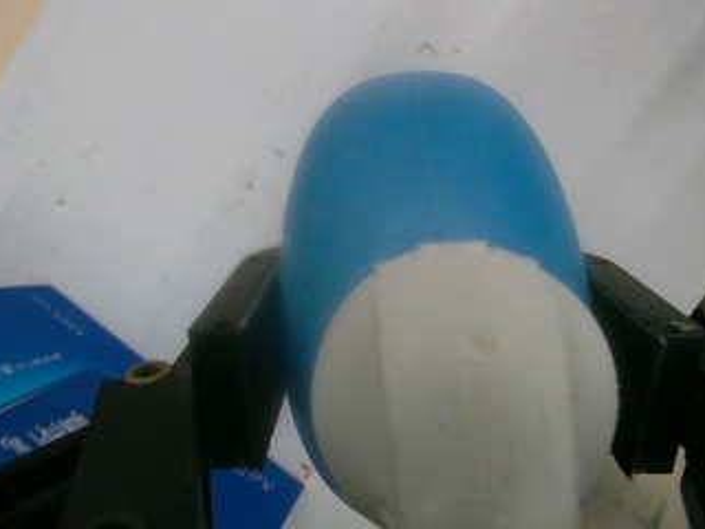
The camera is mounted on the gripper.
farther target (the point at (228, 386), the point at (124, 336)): the point at (124, 336)
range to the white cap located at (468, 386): 2.1 inches
